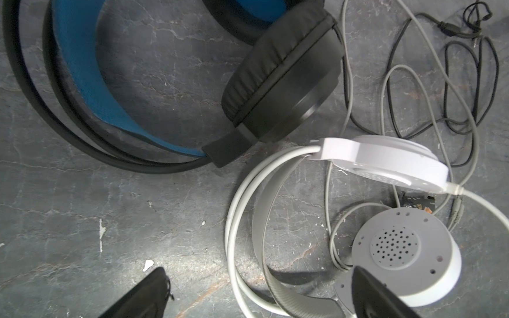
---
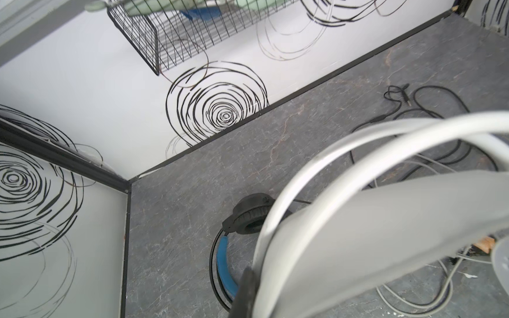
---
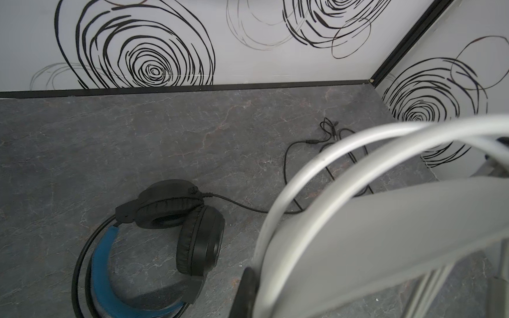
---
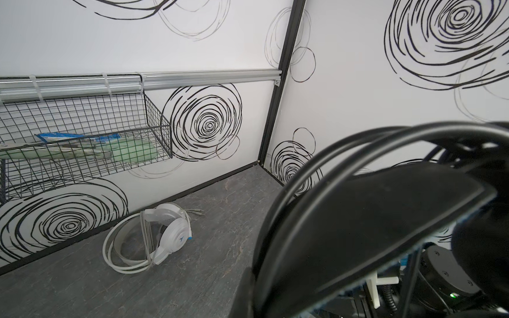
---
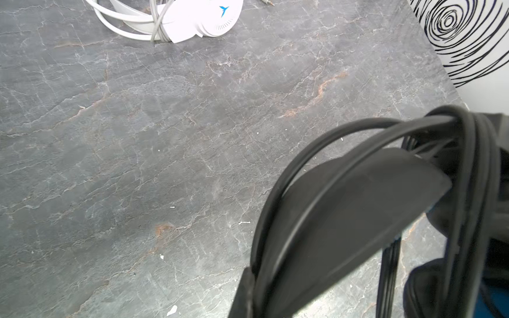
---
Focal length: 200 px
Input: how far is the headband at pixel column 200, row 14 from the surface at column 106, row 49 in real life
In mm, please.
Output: Around 143 mm.
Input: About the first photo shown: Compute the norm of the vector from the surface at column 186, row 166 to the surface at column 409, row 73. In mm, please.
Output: Approximately 345 mm.
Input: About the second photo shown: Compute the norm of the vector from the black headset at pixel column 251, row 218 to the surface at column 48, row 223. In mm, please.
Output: Best guess: 499 mm.
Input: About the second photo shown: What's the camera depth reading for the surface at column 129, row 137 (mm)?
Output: I'd estimate 609 mm.
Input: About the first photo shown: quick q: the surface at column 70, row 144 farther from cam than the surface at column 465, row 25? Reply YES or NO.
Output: NO.
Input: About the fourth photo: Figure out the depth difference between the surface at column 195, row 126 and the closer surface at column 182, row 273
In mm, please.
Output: by 145 mm
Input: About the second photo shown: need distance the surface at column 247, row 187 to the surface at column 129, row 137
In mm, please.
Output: approx 399 mm
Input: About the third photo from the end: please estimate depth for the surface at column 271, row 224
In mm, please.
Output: Close to 89 mm.
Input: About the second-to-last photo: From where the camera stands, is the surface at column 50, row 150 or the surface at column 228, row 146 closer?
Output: The surface at column 50, row 150, I think.
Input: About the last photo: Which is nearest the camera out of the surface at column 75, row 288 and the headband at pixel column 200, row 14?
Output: Going with the surface at column 75, row 288.
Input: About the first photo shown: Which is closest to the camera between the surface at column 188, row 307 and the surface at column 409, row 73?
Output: The nearer one is the surface at column 188, row 307.
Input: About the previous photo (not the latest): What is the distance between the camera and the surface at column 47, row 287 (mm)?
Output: 484 mm from the camera.
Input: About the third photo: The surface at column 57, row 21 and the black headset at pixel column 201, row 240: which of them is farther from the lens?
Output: The surface at column 57, row 21 lies farther out.
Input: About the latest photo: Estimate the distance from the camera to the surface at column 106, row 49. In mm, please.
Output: The depth is 285 mm.
